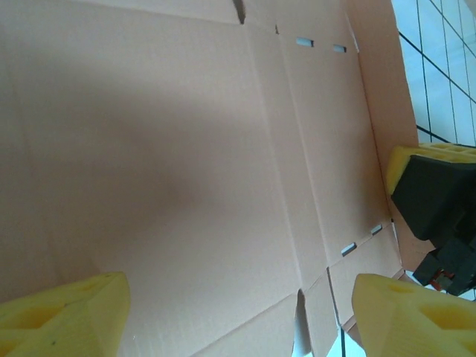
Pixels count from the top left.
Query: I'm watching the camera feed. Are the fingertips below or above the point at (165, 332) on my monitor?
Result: In the photo, the fingertips are above the point at (165, 332).
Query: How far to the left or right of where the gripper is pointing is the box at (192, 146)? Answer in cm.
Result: About 2.2 centimeters left, I think.
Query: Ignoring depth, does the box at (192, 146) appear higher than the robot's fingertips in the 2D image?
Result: Yes.
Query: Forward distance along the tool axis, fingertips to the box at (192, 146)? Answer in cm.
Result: 5.5 centimeters from the fingertips.
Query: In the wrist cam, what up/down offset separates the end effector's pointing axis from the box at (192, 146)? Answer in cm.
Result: 2.7 centimeters up in the tool frame.
